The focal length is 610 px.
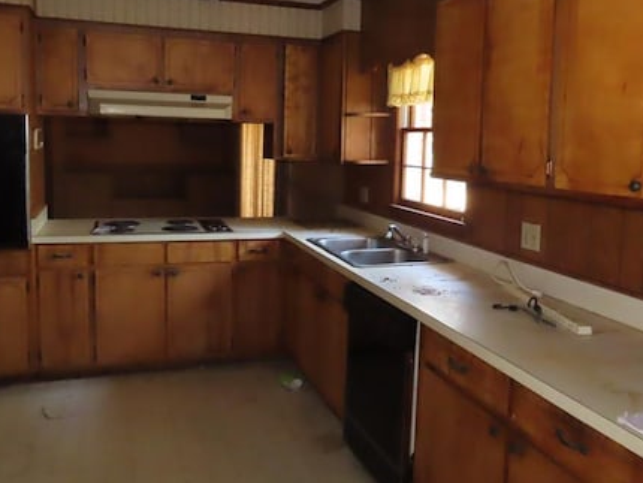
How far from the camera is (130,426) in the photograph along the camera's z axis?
3167 mm

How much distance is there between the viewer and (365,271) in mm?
2804

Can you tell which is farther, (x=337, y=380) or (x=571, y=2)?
(x=337, y=380)

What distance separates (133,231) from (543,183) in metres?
2.63

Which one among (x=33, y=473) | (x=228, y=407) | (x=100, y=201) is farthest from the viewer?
(x=100, y=201)

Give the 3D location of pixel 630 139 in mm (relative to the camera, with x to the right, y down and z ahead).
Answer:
(865, -287, 1702)

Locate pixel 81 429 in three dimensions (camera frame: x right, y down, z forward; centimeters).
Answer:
(-121, 94, 312)

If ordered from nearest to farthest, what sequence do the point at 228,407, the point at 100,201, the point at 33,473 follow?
the point at 33,473
the point at 228,407
the point at 100,201

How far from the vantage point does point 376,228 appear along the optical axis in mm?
3882

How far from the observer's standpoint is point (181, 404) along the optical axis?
11.3 ft

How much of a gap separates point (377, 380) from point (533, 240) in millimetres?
863

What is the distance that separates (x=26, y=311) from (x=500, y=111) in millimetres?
2854

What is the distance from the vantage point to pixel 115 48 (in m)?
3.78

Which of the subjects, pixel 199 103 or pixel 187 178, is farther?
pixel 187 178

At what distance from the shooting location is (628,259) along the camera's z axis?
2.05 m

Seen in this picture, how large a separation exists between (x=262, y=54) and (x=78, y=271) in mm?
1839

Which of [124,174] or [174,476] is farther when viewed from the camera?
[124,174]

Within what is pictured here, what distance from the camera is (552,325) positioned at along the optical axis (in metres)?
2.05

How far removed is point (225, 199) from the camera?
527cm

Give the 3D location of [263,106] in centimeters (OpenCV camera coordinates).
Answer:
(-40, -93, 414)

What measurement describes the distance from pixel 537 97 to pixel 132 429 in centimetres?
247

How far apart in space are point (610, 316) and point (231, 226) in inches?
104

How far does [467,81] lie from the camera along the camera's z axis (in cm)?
245
